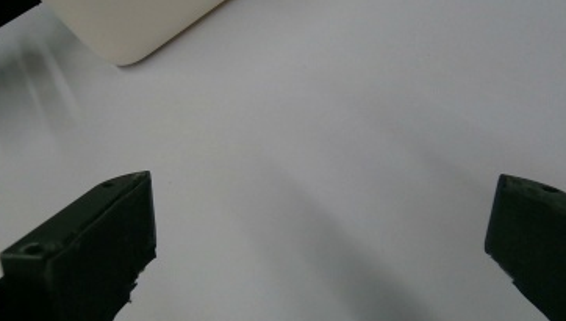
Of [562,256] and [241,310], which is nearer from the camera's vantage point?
[562,256]

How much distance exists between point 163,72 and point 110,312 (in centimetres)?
25.8

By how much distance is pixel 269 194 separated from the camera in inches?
7.76

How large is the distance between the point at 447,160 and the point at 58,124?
0.315 m

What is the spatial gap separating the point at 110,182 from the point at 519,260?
0.329 feet

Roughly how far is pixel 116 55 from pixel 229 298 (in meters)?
0.232

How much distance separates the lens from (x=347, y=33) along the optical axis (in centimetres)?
25.0

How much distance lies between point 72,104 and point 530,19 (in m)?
0.366

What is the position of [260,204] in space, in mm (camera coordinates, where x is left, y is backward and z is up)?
(13, -196, -25)

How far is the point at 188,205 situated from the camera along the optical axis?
0.212m

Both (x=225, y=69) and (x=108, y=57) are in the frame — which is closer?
(x=225, y=69)

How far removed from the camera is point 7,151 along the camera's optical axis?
1.007 ft

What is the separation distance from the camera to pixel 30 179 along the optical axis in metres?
0.276

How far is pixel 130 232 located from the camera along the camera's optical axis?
7.8 centimetres

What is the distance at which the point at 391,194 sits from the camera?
0.174 metres

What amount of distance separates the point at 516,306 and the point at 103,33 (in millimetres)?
320

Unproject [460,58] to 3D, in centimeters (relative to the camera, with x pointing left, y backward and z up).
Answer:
(-10.8, -20.4, 6.2)

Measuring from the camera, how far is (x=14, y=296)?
5.6cm

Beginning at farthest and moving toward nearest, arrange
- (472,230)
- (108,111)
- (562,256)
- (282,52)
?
(108,111) > (282,52) > (472,230) > (562,256)

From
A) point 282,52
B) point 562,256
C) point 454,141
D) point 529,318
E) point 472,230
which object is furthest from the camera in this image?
point 282,52

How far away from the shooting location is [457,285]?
0.473ft

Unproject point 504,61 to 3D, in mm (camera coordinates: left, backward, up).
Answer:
(-128, -193, 57)
